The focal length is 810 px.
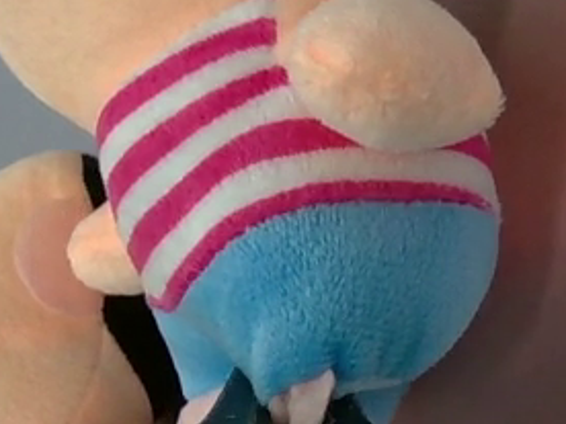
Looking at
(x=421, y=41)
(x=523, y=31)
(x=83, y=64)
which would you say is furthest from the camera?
(x=523, y=31)

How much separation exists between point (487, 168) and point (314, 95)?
0.03 meters

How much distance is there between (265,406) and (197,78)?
0.05 meters

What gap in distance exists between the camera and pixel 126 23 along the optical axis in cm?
13.1

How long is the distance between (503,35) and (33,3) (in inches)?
4.12

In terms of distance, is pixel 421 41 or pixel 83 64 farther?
pixel 83 64

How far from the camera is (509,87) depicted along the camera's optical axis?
17.7 centimetres

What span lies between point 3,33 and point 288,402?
0.261 ft

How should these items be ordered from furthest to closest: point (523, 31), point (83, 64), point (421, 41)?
point (523, 31) > point (83, 64) > point (421, 41)

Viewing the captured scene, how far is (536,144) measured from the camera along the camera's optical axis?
0.538 ft

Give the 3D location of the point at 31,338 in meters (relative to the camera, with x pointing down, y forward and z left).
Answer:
(0.035, 0.219, 0.068)

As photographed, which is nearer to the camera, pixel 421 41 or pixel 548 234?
pixel 421 41

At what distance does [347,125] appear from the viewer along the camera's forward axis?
11.3 cm

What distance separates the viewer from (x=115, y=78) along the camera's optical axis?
5.32 inches

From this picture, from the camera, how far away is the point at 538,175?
0.16m

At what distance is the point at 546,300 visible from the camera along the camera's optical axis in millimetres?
149

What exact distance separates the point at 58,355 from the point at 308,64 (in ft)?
0.45

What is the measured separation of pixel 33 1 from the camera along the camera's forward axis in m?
0.13

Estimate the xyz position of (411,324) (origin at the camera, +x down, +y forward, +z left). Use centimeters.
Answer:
(1.6, 11.5, -1.9)

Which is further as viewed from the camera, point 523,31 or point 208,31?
point 523,31

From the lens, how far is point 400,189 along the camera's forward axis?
11.4 centimetres

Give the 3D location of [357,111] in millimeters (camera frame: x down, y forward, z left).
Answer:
(-14, 111, -10)
